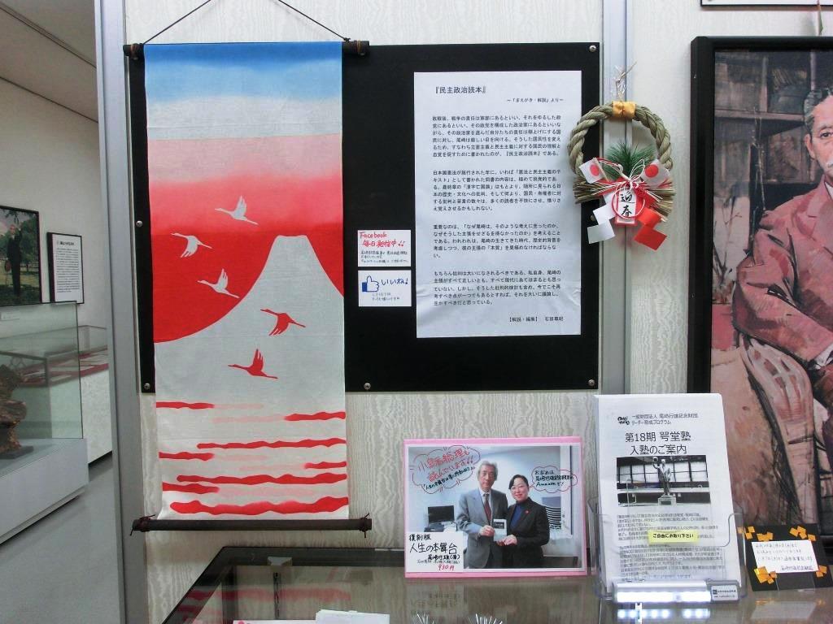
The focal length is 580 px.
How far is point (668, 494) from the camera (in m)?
0.914
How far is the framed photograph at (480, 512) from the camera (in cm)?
97.0
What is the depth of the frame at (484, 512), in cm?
97.0
